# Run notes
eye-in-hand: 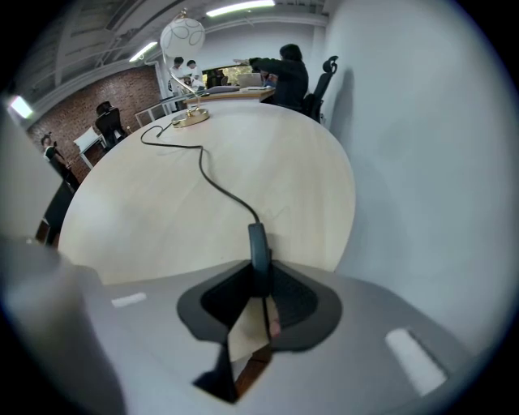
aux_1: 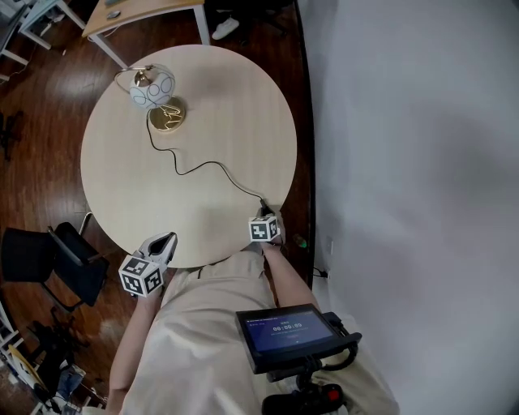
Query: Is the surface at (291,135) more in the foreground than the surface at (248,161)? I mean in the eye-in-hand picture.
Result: no
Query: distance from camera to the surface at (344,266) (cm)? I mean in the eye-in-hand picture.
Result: about 53.1 centimeters
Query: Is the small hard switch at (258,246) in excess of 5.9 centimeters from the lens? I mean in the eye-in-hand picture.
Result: yes
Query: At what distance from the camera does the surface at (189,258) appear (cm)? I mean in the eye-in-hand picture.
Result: about 10.4 centimeters
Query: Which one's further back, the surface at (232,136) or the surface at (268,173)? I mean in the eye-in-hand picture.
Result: the surface at (232,136)
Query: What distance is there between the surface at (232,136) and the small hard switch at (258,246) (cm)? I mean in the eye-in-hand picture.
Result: about 25.8 centimeters
